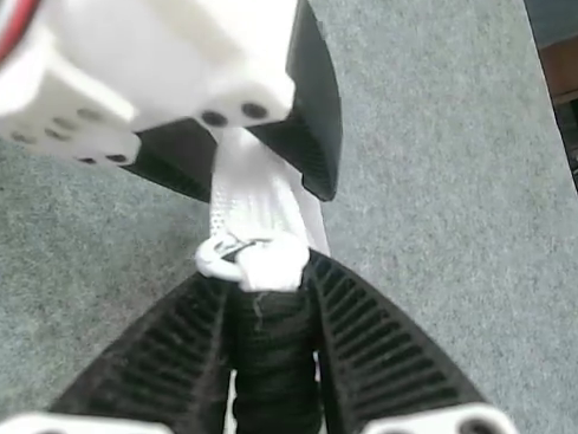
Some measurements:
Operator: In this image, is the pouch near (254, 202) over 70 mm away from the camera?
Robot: Yep
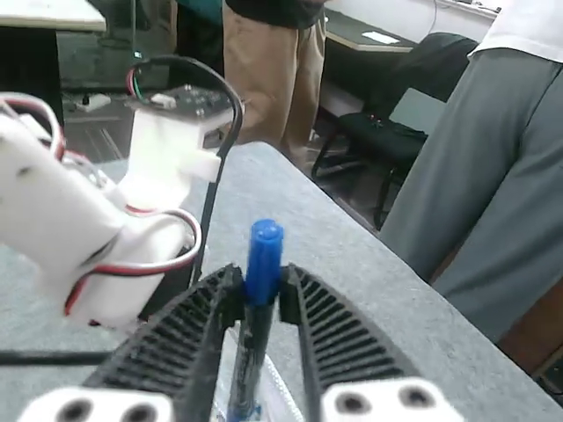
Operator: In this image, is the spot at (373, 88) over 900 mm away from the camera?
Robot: Yep
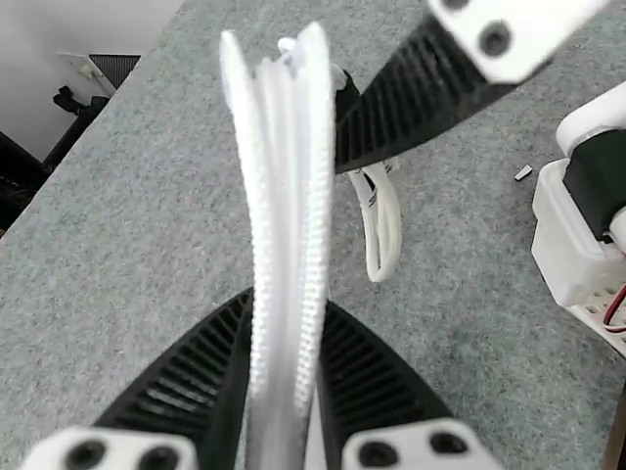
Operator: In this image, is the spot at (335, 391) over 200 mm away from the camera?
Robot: Nope
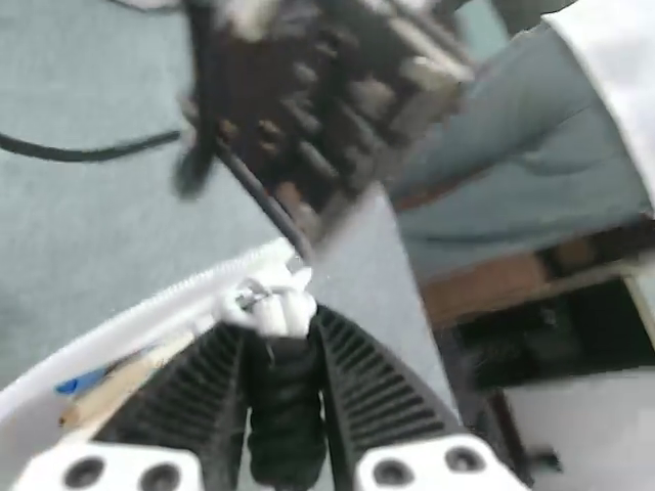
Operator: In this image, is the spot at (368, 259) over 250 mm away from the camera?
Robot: Yep
